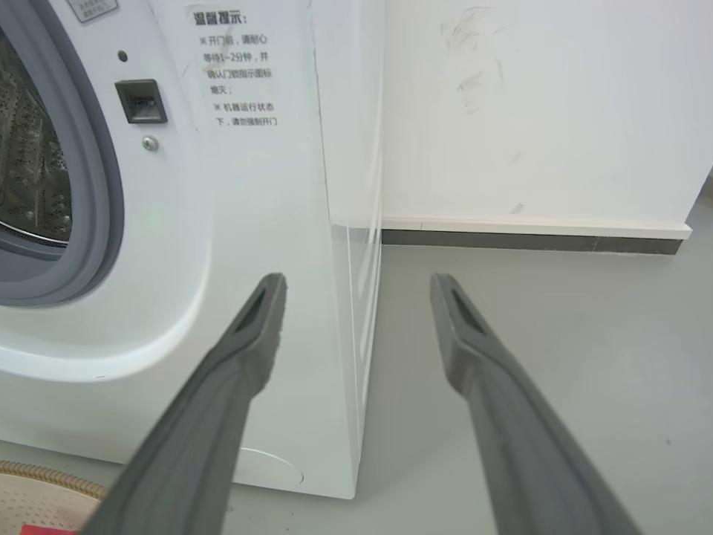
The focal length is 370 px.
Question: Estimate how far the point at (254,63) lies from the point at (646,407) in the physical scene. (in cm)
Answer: Approximately 70.2 cm

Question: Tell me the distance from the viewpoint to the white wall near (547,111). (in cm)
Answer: Approximately 69.1 cm

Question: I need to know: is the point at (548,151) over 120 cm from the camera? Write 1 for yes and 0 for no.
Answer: 0

